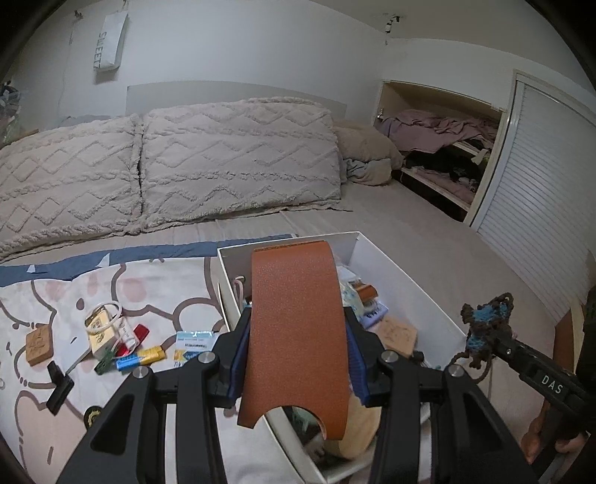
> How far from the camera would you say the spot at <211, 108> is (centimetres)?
56.9
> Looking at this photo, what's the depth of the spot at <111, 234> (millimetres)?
455
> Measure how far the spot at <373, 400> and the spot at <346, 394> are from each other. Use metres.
0.021
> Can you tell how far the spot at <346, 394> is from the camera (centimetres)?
8.1
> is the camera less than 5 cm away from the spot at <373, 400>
No
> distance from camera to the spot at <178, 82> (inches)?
27.4
